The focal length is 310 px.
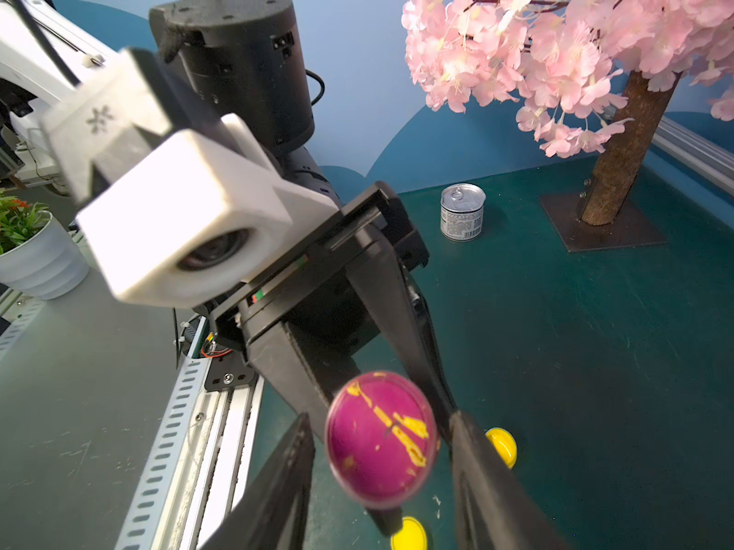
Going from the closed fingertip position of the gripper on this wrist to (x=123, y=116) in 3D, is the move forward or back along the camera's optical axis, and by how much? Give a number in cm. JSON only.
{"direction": "back", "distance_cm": 3.0}

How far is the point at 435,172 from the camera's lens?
653 millimetres

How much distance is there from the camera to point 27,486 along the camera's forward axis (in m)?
0.402

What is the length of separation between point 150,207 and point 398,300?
8.9cm

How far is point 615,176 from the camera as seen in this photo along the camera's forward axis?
43.7 centimetres

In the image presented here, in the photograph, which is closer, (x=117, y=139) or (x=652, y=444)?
(x=117, y=139)

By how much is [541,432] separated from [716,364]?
219mm

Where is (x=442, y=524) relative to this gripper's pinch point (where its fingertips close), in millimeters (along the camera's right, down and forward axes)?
(69, 176, 207)

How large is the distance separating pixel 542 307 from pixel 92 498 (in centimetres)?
59.7

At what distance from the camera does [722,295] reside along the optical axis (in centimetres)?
39.4

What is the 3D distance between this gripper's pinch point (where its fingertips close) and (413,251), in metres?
0.086

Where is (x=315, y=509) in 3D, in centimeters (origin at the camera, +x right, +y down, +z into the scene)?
(-5.2, 22.4, 33.2)

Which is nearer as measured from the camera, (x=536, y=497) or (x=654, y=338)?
(x=536, y=497)

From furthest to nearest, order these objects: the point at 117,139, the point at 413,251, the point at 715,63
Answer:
the point at 715,63 > the point at 413,251 > the point at 117,139

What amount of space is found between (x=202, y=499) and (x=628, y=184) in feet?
2.238

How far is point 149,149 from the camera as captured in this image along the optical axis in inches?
2.61

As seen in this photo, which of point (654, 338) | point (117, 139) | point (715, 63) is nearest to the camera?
point (117, 139)

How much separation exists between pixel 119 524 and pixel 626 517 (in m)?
0.508

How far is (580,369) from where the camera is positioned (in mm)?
369

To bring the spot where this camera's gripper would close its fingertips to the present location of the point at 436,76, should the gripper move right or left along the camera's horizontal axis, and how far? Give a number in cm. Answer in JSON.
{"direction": "right", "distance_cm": 6.6}

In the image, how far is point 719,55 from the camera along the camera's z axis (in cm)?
27.3

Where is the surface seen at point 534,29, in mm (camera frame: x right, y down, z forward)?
(150, -205, 260)

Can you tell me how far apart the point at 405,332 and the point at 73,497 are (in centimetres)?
49.0

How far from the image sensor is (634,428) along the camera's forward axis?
0.322 meters

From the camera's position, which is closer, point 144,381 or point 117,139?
point 117,139

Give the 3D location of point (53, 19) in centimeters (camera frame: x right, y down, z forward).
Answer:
(-26.9, -20.5, 26.2)

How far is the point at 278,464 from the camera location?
75mm
